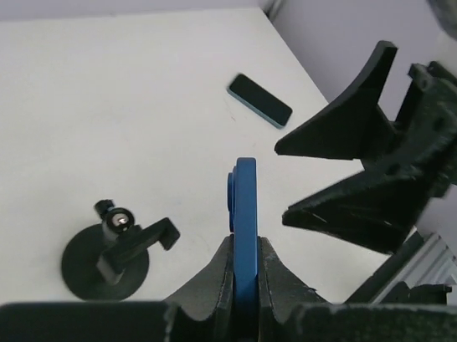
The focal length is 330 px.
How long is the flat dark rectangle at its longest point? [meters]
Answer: 0.145 metres
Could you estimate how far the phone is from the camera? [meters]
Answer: 0.115 metres
